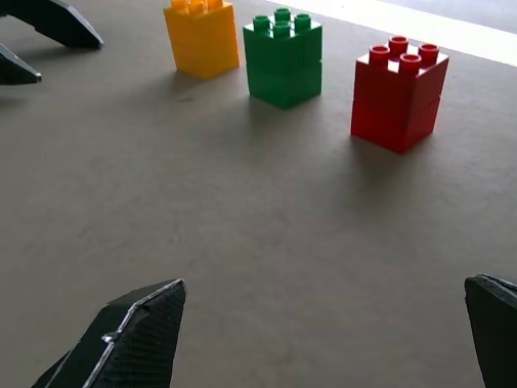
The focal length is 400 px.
The red cube has a width of 4.5 cm.
Along the camera's viewing axis, the red cube is 18.9 cm out.
